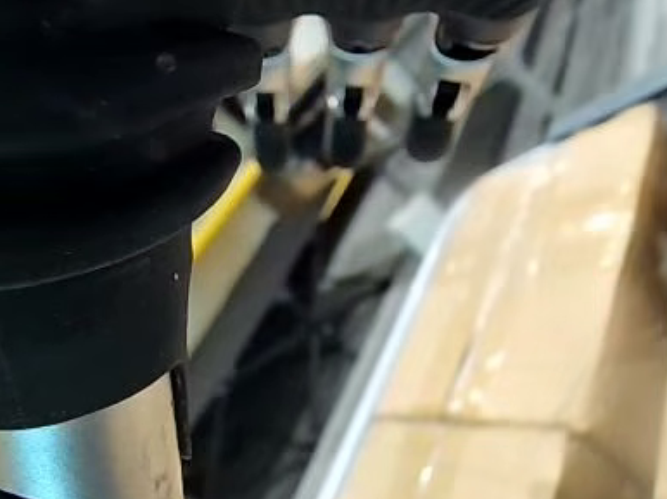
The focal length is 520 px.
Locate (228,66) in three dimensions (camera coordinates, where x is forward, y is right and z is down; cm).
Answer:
(5.9, -1.2, -2.2)

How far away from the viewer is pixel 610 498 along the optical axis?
0.207 meters

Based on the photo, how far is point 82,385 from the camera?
2.70 inches

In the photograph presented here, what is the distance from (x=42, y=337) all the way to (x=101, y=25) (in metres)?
0.039

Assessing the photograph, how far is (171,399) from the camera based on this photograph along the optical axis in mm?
83

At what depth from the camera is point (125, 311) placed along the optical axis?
0.067 meters

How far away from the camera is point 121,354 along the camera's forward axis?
70 millimetres

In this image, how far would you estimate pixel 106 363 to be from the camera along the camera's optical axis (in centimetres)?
6.9

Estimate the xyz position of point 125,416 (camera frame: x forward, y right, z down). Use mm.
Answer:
(75, -31, 25)

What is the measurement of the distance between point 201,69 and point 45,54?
0.016m

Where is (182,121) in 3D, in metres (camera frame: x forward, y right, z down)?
(0.060, -0.018, -0.015)

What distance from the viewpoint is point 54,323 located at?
62 millimetres

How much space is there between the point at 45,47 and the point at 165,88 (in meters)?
0.012

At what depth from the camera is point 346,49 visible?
131 mm

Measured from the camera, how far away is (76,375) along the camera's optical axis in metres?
0.067
